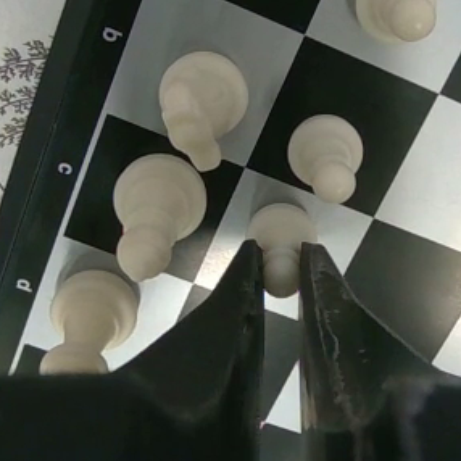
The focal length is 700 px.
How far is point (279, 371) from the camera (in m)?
0.110
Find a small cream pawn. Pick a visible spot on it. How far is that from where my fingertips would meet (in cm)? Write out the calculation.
Where the fingertips would meet: pixel (285, 258), depth ≈ 14.9 cm
Small cream pawn: pixel (94, 305), depth ≈ 15.5 cm
Ahead = object depth - fingertip depth = 15.5 - 14.9 = 0.6 cm
Right of the fingertips ≈ -4.3 cm
Down from the fingertips ≈ 1.1 cm
Distance = sqrt(ahead^2 + right^2 + down^2) = sqrt(0.6^2 + (-4.3)^2 + 1.1^2) = 4.5 cm
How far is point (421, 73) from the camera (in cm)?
14.7
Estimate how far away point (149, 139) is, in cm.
14.9
